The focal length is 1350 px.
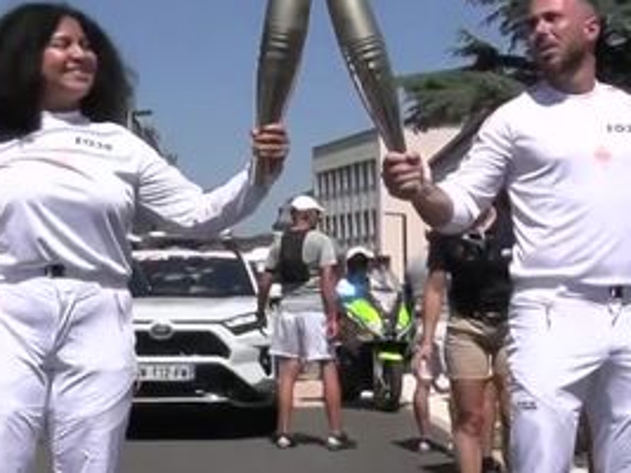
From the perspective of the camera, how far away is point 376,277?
730 inches

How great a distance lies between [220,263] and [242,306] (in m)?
1.30

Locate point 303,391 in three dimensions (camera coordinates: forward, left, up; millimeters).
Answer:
(17361, 152, -1964)

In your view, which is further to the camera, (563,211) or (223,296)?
(223,296)

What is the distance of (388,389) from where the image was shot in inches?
599

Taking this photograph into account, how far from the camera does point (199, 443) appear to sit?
11062mm

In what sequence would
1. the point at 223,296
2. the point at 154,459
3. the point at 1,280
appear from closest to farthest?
the point at 1,280 → the point at 154,459 → the point at 223,296

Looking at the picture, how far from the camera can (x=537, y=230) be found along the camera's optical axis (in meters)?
4.17

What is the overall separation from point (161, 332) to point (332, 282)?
4.76ft

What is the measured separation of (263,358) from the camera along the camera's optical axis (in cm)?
1130

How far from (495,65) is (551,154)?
2914cm

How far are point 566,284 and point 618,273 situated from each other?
0.53 feet

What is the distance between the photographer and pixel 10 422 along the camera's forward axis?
367cm

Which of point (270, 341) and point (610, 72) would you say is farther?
point (610, 72)

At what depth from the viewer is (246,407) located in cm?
1212

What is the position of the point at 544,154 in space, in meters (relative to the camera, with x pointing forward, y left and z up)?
(4.18, -0.71, 0.25)

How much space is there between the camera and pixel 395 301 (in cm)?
1611

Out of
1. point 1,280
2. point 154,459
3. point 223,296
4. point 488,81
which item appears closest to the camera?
point 1,280

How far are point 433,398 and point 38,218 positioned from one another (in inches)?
499

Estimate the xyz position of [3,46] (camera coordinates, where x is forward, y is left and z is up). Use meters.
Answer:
(4.04, 0.94, 0.57)

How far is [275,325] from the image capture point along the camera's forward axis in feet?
36.3

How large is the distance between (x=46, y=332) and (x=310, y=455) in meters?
6.81

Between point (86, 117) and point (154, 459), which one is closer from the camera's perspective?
point (86, 117)
